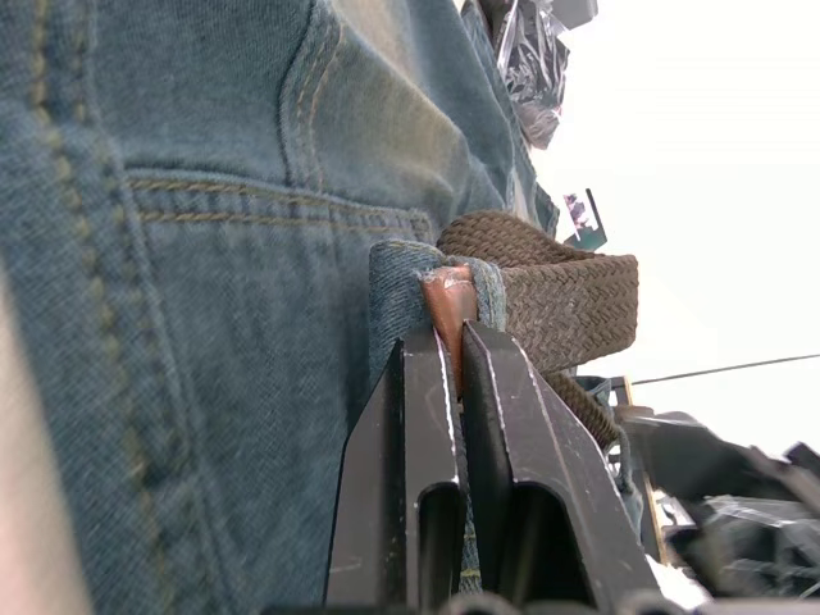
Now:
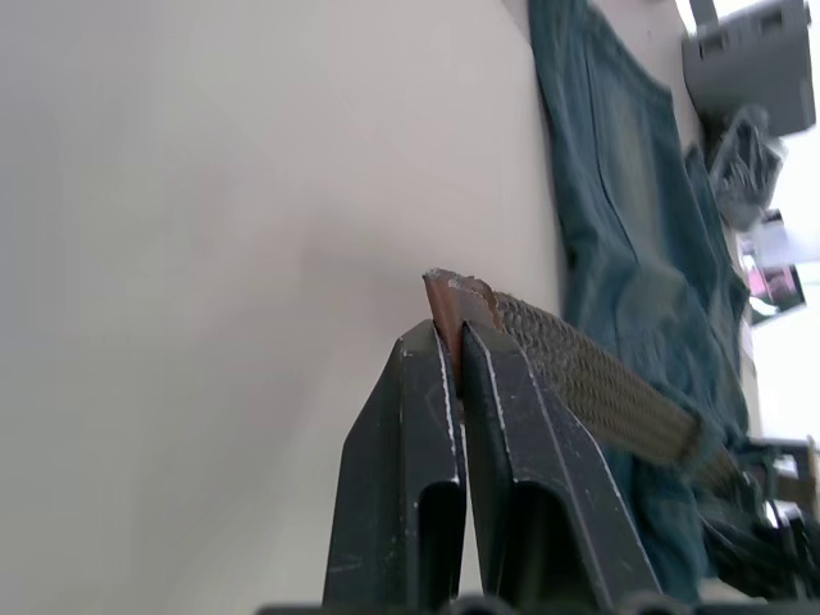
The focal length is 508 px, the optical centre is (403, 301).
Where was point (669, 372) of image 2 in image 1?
hidden
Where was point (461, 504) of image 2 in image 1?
on the gripper
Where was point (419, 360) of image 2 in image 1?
on the gripper
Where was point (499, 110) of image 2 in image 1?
out of view
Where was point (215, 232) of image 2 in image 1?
out of view
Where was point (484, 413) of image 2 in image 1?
on the gripper
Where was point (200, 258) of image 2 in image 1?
out of view
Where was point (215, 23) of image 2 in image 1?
out of view
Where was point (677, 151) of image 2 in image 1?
out of view
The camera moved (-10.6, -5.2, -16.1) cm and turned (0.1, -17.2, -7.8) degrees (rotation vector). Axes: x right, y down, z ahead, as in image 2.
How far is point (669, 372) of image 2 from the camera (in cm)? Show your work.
Match in image 1: hidden, so can't triangulate
Estimated depth: about 33.9 cm
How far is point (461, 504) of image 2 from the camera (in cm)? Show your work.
Match in image 1: it moves with the camera, so can't triangulate
Estimated depth: about 6.1 cm
